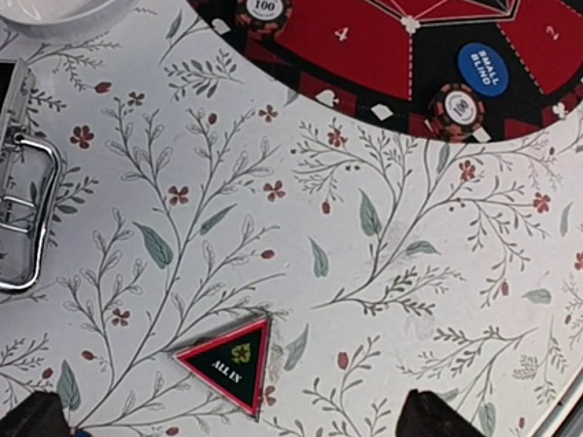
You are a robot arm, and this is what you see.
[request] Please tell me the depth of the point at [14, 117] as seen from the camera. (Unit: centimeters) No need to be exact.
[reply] Roughly 26 cm
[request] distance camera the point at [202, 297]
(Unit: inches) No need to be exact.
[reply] Roughly 11 in
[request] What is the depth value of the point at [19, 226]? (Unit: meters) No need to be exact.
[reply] Roughly 0.27 m
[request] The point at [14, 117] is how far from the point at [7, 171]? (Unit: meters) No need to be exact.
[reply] Roughly 0.04 m
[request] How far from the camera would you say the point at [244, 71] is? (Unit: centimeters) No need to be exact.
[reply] Roughly 32 cm
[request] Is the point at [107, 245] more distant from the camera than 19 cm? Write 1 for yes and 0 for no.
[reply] 1
